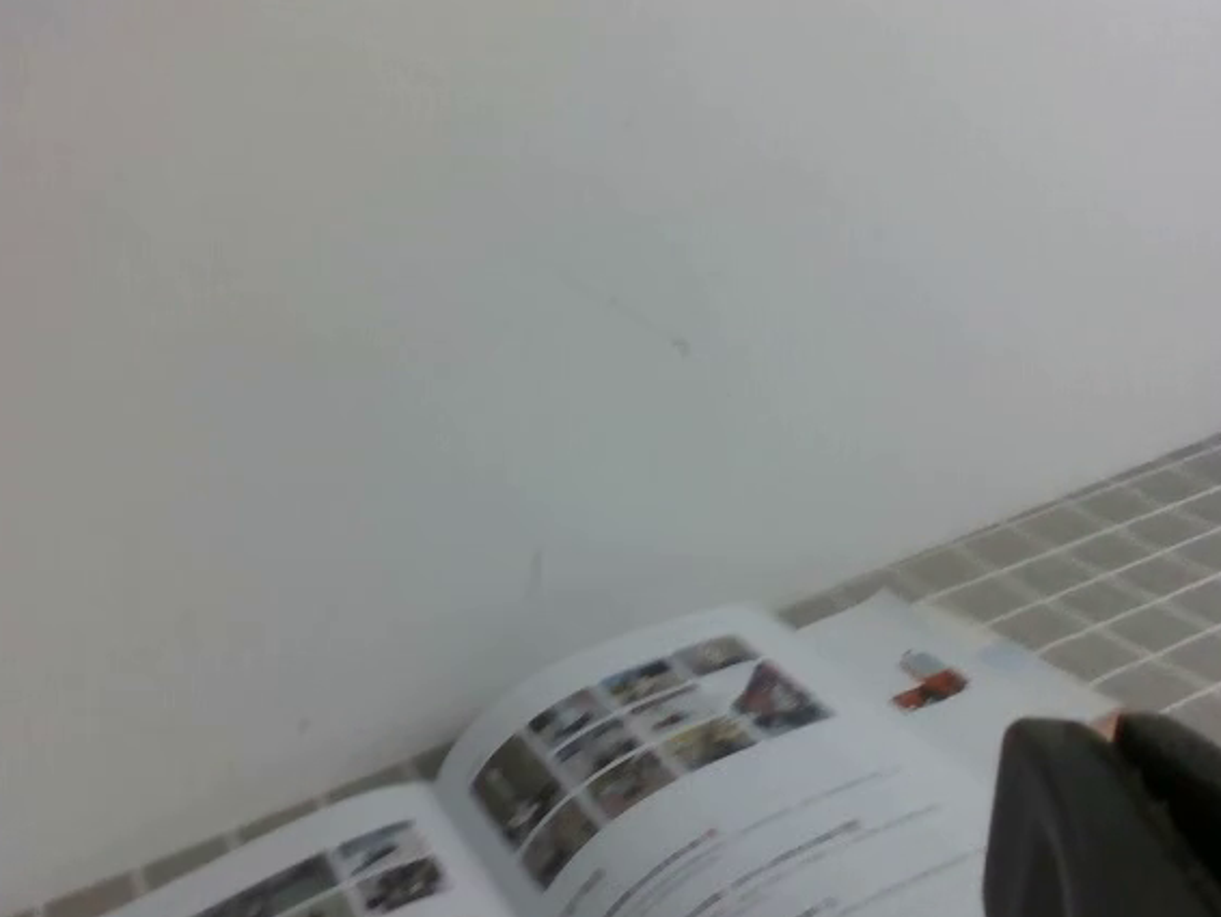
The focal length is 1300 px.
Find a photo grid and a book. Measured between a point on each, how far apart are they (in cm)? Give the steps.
Photo grid: at (605, 747), depth ≈ 62.9 cm
Book: at (725, 799), depth ≈ 57.7 cm
Gap in the image plane ≈ 5.4 cm
Depth gap = 62.9 − 57.7 = 5.2 cm
Distance = √(gap in the image plane² + depth gap²) = √(5.4² + 5.2²) = 7.5 cm
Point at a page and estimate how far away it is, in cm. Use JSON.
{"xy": [365, 892], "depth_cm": 60.5}
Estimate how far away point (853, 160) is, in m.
0.69
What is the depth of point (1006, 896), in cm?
10.9
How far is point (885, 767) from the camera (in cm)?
59.5
